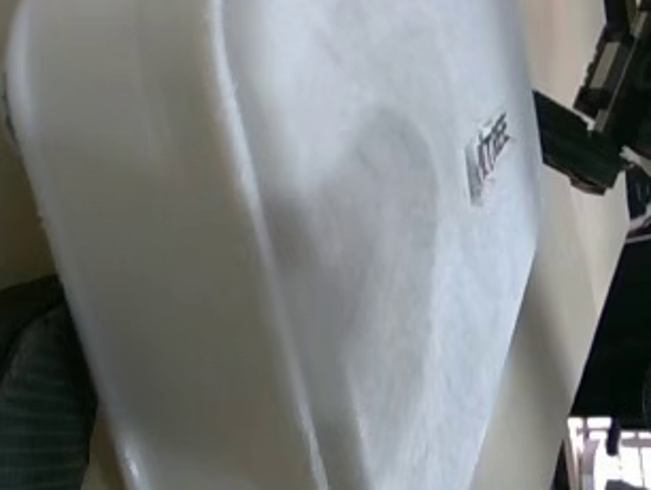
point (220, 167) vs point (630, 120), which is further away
point (630, 120)

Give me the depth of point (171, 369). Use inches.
3.0

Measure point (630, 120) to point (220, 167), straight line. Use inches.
8.9

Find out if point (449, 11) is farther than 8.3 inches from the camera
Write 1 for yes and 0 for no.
0

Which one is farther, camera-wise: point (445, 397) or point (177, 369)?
point (445, 397)

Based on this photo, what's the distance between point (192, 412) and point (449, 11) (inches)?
3.3

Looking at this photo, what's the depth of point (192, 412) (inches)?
3.0

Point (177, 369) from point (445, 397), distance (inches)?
1.9

